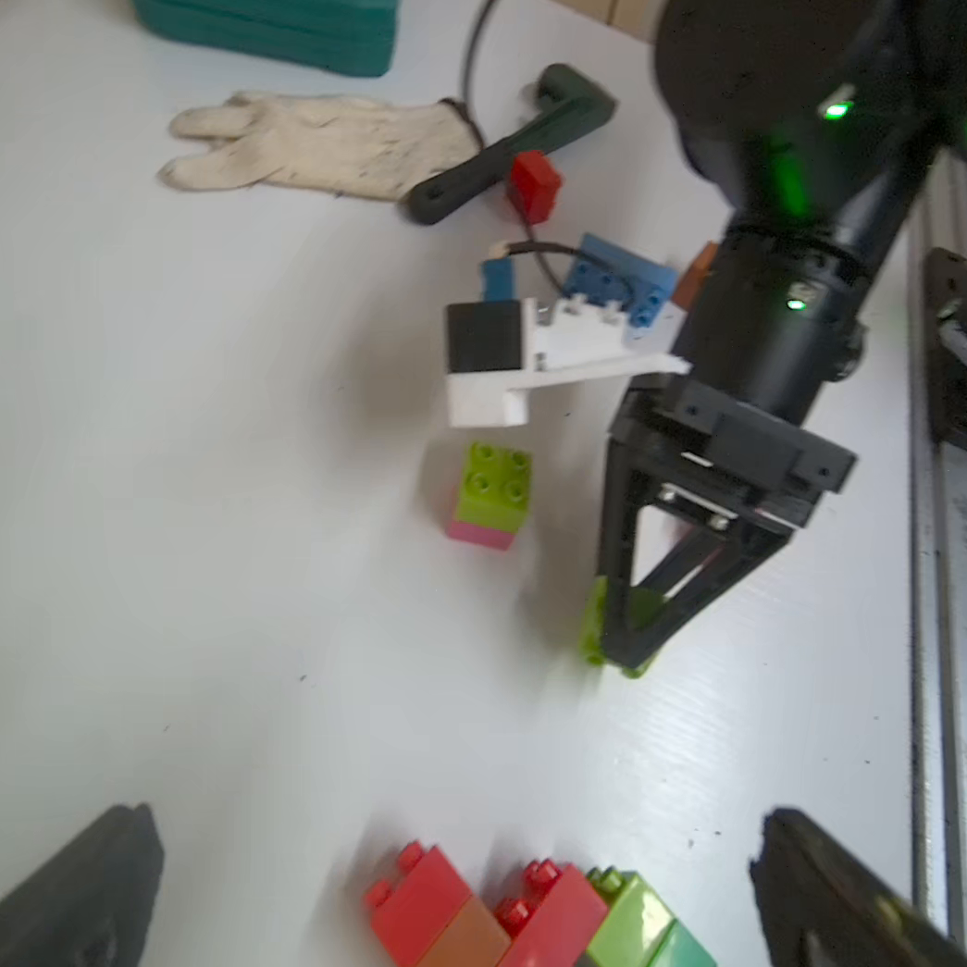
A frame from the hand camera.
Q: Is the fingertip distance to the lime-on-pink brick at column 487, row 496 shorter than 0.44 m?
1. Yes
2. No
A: 1
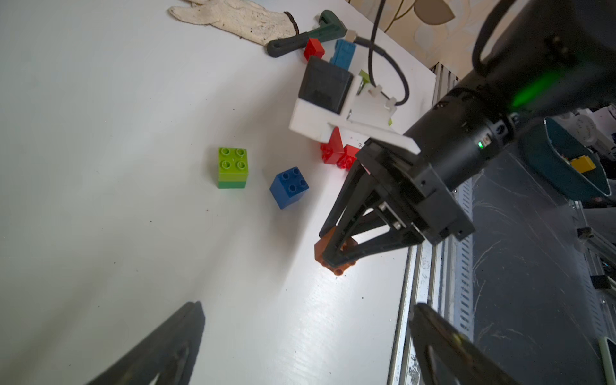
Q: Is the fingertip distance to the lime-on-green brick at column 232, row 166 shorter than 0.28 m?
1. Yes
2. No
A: 1
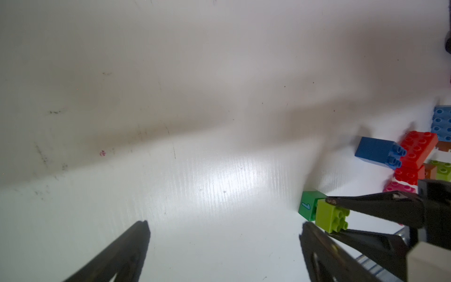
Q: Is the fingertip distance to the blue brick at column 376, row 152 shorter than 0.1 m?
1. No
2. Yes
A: 1
